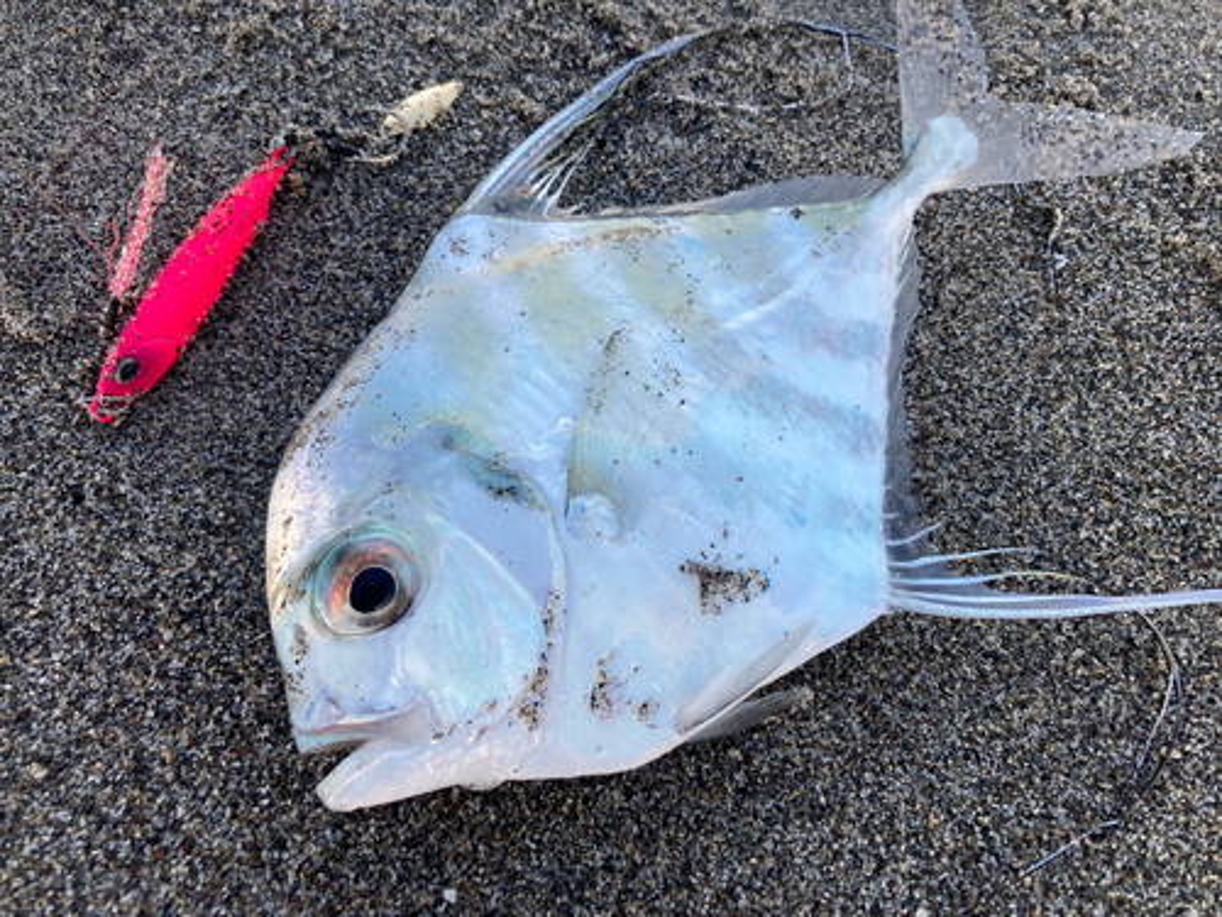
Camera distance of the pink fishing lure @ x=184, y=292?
17 cm or so.
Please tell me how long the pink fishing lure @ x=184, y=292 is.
It's 7 cm long.
